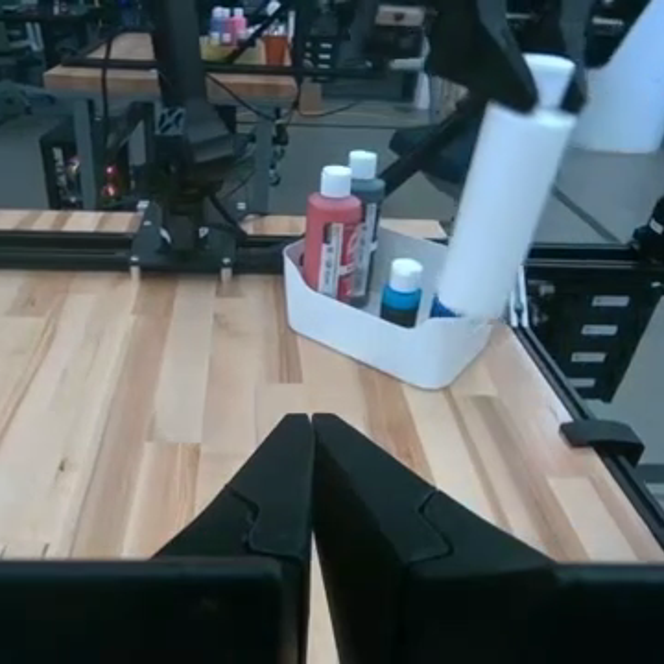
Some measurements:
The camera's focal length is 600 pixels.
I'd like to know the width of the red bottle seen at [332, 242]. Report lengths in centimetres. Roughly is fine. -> Approx. 5 centimetres.
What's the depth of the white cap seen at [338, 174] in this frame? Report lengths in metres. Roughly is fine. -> Approx. 0.54 metres.
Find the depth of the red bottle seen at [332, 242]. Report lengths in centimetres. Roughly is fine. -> Approx. 55 centimetres.
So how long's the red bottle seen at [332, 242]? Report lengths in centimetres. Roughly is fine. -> Approx. 12 centimetres.
